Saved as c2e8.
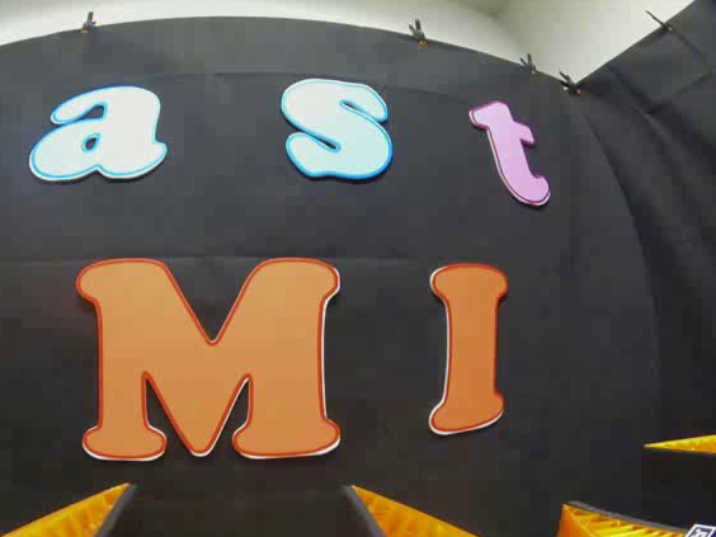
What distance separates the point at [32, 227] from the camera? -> 16.8 in.
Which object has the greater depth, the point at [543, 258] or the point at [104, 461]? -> The point at [543, 258].
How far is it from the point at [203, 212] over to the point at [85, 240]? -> 6.7 in.
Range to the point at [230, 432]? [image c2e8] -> 18.6 in.
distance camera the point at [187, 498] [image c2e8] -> 16.9 in.
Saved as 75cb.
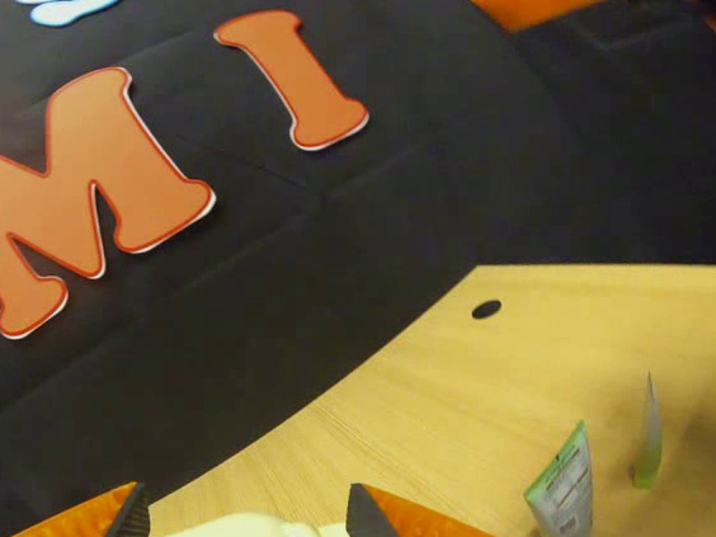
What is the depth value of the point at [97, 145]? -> 17.1 in.
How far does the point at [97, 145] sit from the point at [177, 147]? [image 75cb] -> 4.4 in.
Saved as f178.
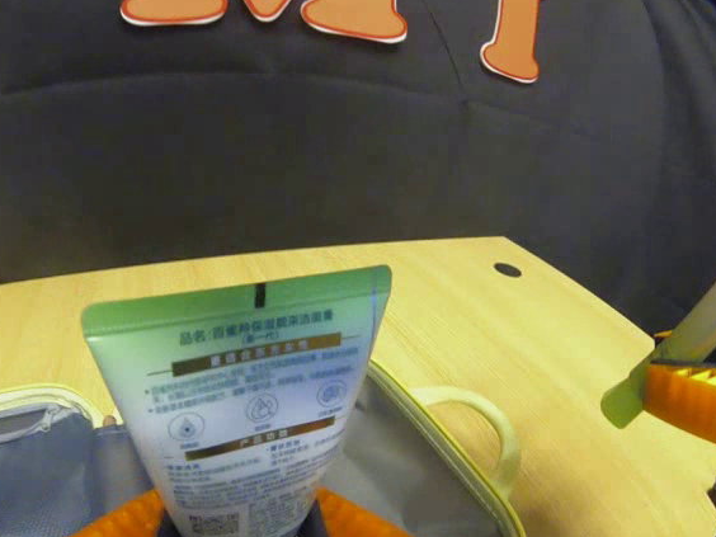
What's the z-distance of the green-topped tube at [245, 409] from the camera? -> 2.7 in.
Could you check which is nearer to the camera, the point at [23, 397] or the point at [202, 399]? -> The point at [202, 399].
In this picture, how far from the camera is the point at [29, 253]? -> 18.4 in.
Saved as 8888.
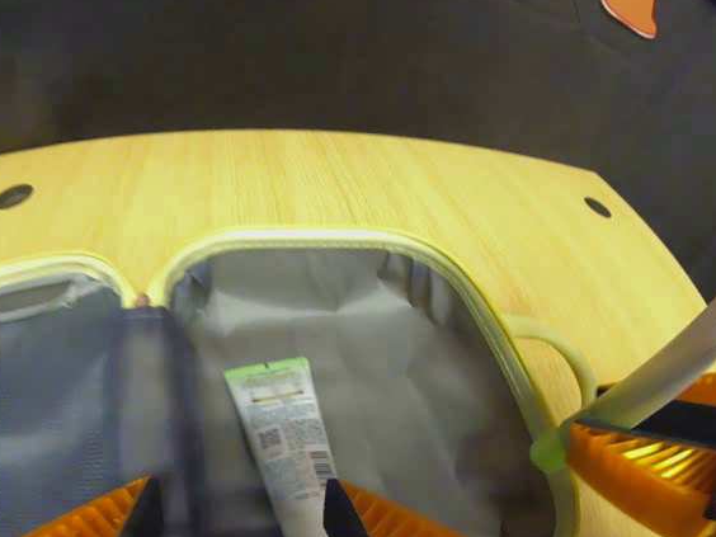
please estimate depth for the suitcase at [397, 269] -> 13.0 in.
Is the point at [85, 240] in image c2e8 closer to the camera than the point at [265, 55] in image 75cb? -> Yep.
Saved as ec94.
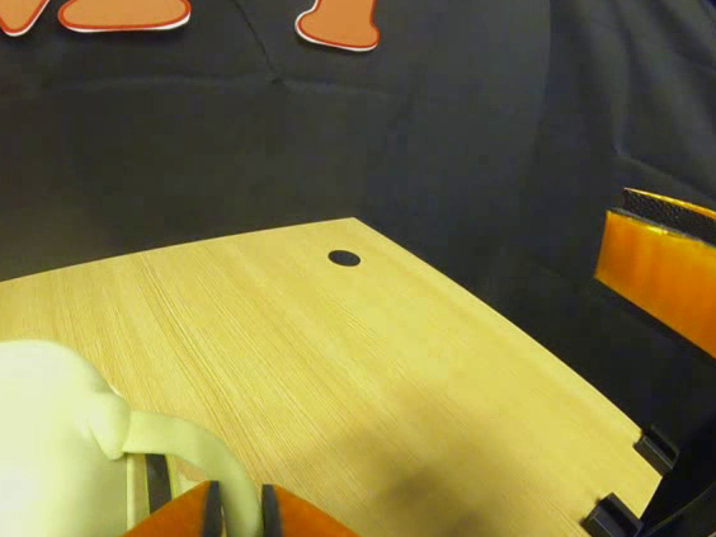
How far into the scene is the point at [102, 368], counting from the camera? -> 14.6 in.
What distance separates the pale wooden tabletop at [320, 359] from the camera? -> 18.4 in.
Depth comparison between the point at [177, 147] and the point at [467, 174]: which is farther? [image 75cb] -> The point at [467, 174].
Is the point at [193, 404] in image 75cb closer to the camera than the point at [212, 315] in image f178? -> Nope.
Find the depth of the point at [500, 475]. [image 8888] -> 9.0 in.
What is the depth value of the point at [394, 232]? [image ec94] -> 37.3 in.
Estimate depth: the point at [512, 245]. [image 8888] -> 18.8 in.
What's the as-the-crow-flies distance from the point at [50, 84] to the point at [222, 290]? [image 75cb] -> 16.9 in.
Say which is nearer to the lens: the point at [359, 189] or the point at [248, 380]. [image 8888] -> The point at [248, 380].
